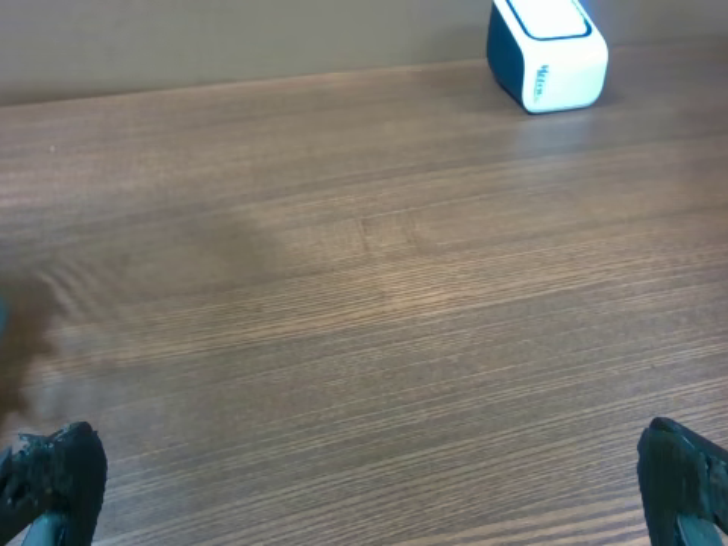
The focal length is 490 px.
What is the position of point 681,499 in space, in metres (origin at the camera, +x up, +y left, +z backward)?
(-0.038, -0.053, -0.079)

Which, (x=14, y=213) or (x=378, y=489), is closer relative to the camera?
(x=378, y=489)

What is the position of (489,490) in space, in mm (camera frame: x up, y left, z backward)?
(-99, -57, -220)

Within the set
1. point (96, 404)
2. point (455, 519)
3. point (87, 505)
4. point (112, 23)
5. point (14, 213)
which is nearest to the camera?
point (87, 505)

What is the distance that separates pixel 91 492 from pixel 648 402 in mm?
254

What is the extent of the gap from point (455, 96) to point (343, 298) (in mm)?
304

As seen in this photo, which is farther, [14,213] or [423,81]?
[423,81]

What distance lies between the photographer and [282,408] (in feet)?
0.837

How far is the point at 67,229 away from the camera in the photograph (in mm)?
371

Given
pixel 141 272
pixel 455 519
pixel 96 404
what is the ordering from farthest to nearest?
pixel 141 272, pixel 96 404, pixel 455 519

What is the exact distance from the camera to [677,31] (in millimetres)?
608

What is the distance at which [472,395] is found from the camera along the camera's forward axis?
0.256 m

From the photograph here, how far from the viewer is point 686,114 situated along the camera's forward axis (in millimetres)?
472

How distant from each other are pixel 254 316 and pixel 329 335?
1.97 inches

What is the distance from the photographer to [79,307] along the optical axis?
31.4cm

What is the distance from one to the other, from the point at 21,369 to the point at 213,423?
0.121 meters

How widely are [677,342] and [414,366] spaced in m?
0.153

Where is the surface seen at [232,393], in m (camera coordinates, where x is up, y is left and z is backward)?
(-0.064, 0.069, -0.263)

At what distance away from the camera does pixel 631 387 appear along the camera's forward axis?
25.5 cm

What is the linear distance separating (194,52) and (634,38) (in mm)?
534

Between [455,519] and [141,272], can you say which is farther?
[141,272]

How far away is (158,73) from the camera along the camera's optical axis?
0.544m

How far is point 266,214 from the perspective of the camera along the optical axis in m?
0.377
